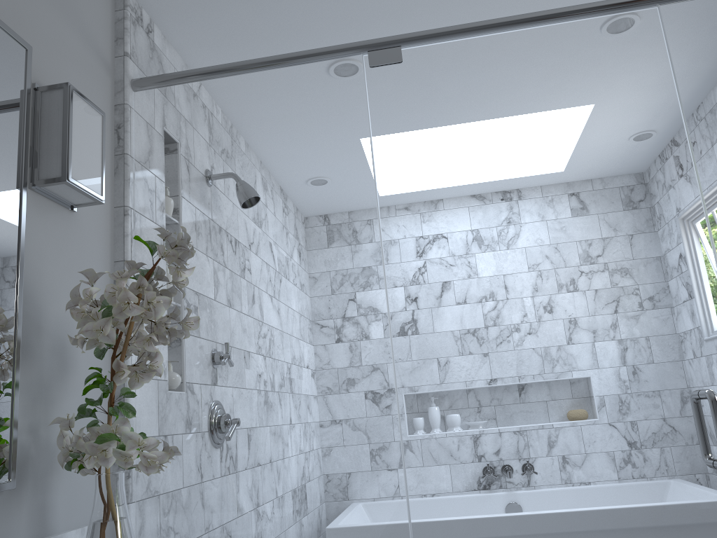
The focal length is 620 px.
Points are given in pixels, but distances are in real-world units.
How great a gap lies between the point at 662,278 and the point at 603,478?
6.65 feet

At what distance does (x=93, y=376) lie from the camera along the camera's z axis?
51.2 inches

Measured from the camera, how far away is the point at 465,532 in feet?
14.2

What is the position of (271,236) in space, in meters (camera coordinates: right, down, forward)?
(-0.88, -0.33, 6.30)

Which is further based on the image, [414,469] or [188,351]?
[414,469]

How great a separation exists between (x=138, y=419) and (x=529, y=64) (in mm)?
4598

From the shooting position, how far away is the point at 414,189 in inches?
267

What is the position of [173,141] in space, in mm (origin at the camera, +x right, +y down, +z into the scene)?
(-1766, -1212, 5921)

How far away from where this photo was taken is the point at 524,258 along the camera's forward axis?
6256 millimetres

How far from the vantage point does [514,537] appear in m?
4.26

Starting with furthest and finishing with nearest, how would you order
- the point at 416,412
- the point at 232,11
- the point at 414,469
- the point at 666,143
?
the point at 666,143 > the point at 416,412 > the point at 414,469 > the point at 232,11

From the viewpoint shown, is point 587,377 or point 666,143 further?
point 666,143

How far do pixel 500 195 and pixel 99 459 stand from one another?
5.94 meters

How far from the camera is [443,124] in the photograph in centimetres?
621

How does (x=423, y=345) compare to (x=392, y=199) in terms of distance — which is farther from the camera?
(x=392, y=199)

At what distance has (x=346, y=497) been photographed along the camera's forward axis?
18.0 ft

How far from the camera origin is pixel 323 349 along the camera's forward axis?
20.7ft

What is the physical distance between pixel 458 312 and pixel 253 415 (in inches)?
89.4

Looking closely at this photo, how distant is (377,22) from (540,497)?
412cm

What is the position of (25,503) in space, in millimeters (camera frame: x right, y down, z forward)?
(-686, 483, 1280)

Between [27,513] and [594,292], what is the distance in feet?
18.0

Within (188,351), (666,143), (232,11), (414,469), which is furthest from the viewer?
(666,143)

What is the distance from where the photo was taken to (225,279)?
5511 millimetres
